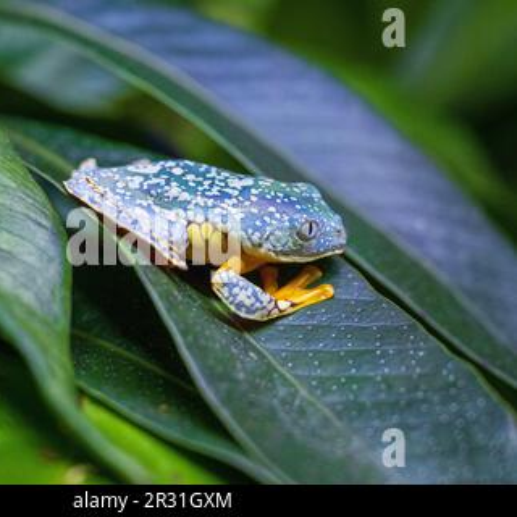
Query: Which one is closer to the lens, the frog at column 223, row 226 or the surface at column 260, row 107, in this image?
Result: The frog at column 223, row 226
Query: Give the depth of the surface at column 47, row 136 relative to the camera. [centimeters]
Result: Approx. 31.3 centimeters
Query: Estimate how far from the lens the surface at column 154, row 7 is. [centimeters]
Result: Approx. 35.5 centimeters
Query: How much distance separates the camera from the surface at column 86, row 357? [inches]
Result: Approx. 10.1 inches
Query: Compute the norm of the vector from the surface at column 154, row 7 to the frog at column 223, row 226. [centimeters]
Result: Approx. 8.8 centimeters
